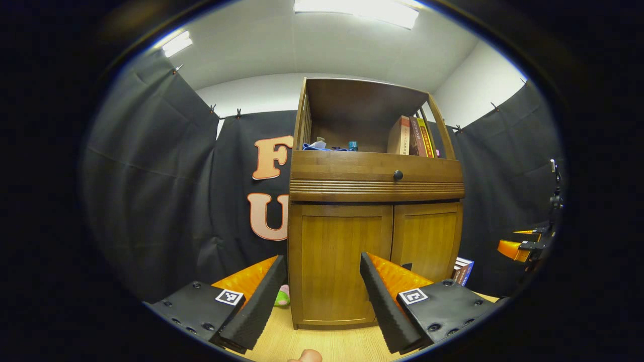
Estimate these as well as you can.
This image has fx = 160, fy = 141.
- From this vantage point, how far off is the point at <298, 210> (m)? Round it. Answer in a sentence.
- In this image, the depth of the point at <298, 210> is roughly 0.41 metres.
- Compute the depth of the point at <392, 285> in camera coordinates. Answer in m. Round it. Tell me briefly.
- The point at <392, 285> is at a depth of 0.08 metres.
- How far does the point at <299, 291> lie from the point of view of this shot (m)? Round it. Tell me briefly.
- The point at <299, 291> sits 0.37 metres from the camera.
